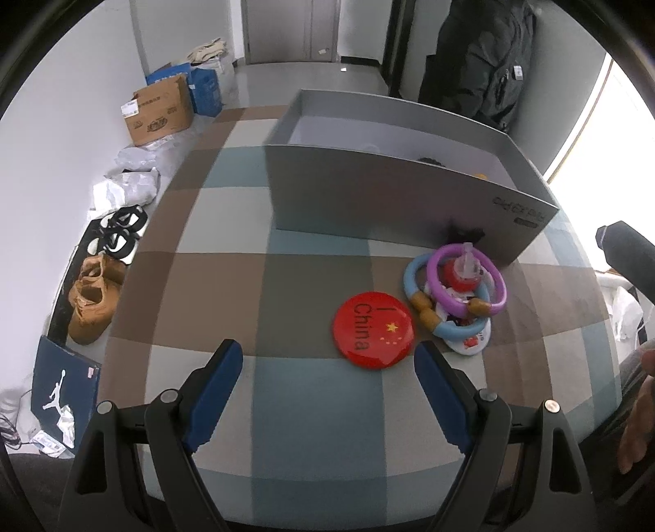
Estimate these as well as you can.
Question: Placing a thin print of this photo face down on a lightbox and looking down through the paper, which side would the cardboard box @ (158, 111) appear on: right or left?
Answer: Right

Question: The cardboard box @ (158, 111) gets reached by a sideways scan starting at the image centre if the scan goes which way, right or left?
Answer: Left

